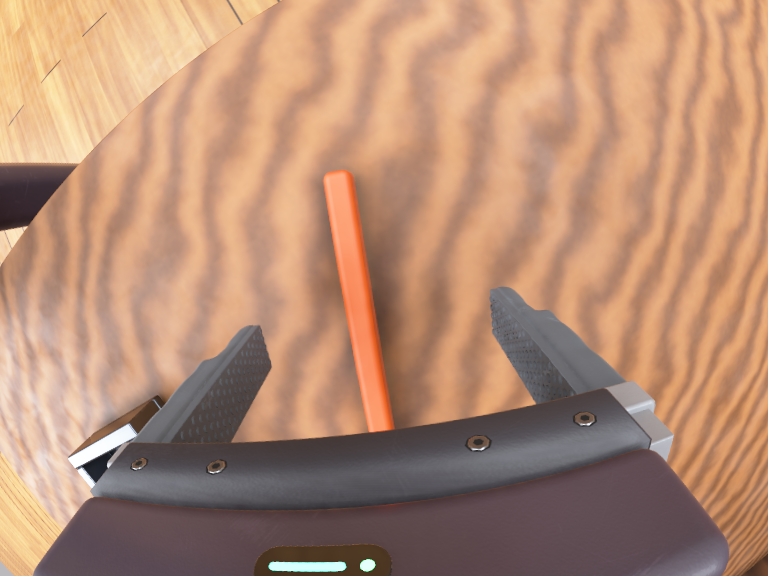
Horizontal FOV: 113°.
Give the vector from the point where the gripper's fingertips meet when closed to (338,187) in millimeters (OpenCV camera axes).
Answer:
(-19, -69, 2)

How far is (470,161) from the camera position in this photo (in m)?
0.205

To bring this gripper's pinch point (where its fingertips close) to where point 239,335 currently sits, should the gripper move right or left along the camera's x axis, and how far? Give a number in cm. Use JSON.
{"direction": "left", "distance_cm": 6.3}

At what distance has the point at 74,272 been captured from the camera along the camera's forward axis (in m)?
0.223

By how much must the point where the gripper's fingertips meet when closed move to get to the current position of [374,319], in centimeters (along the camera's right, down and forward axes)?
(-0.1, -0.3, 2.5)

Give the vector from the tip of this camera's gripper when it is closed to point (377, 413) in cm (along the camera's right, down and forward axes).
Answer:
(0.0, 5.1, 3.1)

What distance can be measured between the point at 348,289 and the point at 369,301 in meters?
0.013

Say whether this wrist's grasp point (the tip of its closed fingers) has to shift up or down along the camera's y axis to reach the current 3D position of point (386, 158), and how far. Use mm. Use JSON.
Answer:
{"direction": "up", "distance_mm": 91}

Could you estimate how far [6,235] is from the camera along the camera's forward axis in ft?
3.559

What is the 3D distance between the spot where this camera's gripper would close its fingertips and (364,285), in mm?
26

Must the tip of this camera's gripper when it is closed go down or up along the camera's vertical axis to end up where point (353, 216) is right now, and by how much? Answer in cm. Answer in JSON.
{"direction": "up", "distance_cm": 5.6}

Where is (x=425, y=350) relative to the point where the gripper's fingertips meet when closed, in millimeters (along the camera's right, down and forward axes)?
(29, 17, 47)

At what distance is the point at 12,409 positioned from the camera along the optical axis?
0.258 metres

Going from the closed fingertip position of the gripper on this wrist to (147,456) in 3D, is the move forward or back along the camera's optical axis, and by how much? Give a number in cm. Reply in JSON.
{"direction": "back", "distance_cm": 11.4}

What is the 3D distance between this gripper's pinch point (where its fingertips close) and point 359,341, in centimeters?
2.4

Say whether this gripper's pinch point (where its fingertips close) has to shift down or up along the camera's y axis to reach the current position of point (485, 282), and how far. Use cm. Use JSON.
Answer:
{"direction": "up", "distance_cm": 2.4}

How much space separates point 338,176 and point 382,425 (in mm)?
140

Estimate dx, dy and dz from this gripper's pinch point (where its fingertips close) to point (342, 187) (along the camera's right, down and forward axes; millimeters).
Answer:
(-17, -69, 2)

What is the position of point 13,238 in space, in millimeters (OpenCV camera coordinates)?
(-1527, -204, 1088)
